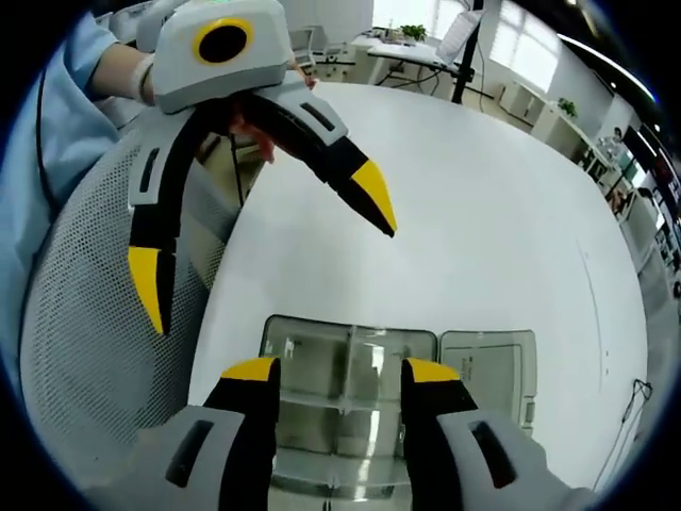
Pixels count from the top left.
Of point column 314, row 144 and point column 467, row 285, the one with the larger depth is point column 467, row 285.
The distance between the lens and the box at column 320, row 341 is 0.175 m.
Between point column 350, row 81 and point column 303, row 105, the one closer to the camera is point column 303, row 105.
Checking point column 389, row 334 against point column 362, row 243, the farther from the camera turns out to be point column 362, row 243.
